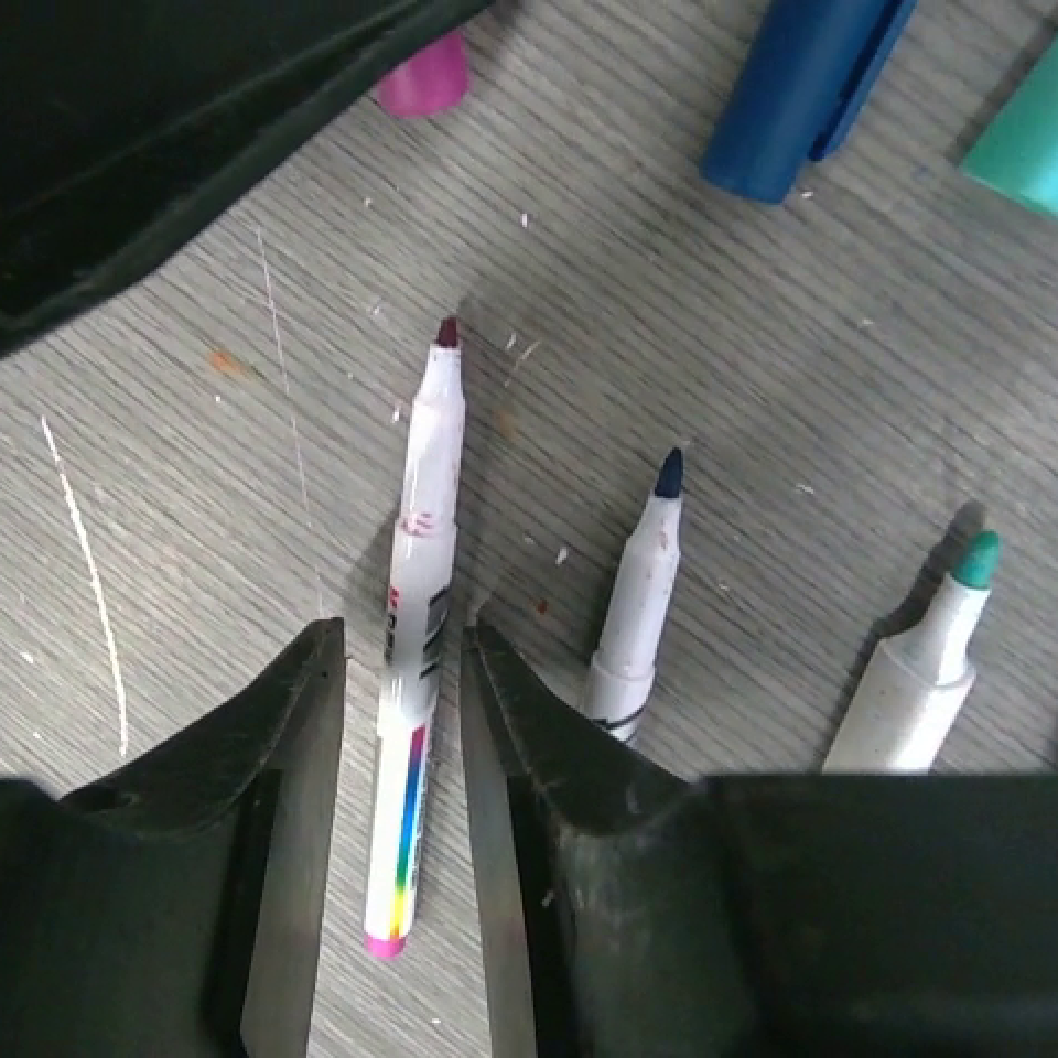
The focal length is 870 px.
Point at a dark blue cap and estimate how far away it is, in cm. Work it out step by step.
Pixel: (818, 54)
Endpoints: (748, 58), (856, 114)
Size in the image = √((856 - 748)² + (114 - 58)²) = 122 px
Physical size ≈ 1.4 cm
Depth = focal length × physical size / size in the image = 870 × 1.4 / 122 = 10.0 cm
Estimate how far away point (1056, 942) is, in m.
0.031
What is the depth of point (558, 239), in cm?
11.8
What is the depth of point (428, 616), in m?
0.146
